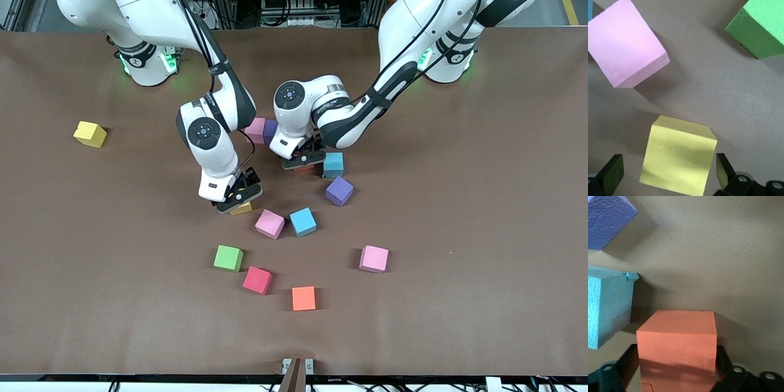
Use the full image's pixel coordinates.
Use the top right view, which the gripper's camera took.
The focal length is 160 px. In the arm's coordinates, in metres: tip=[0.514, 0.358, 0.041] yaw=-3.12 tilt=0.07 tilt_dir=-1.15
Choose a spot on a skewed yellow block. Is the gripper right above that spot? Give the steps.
Skewed yellow block: pixel (677, 155)
Going straight down, the gripper lands at: (669, 156)
Gap right in the picture ≈ 0.009 m
Gap up in the picture ≈ 0.007 m
Picture right, in the arm's axes = (cos(yaw), sin(yaw)) = (cos(-3.12), sin(-3.12)) = (-1.000, -0.022)
Picture up, in the arm's axes = (-sin(yaw), cos(yaw)) = (0.022, -1.000)
Move = gap right × picture right + gap up × picture up = 0.009 × (-1.000, -0.022) + 0.007 × (0.022, -1.000) = (-0.009, -0.007) m
New position = tip + move = (0.514, 0.358) + (-0.009, -0.007) = (0.505, 0.351) m
Distance to move = √((-0.009)² + (-0.007)²) = 0.011 m
Lined up (within 0.02 m)? 0.011 < 0.02, so yes
